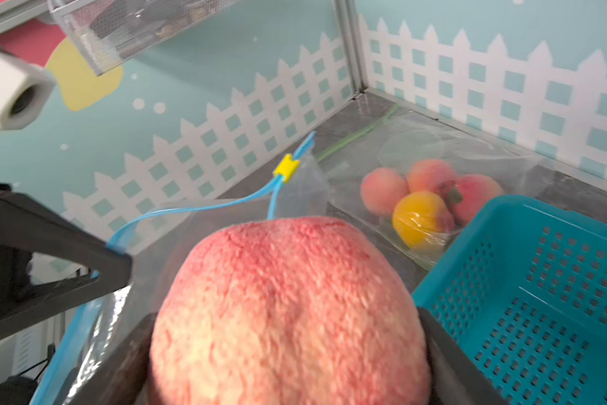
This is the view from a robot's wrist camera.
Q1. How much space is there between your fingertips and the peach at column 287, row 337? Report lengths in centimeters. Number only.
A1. 3.1

